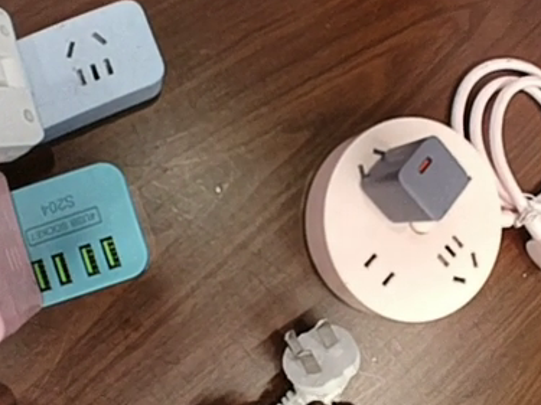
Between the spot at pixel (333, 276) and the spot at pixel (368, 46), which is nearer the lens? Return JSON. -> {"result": "spot at pixel (333, 276)"}
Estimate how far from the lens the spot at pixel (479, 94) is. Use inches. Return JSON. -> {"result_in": 10.5}
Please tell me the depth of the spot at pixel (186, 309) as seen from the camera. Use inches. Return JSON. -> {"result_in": 8.9}
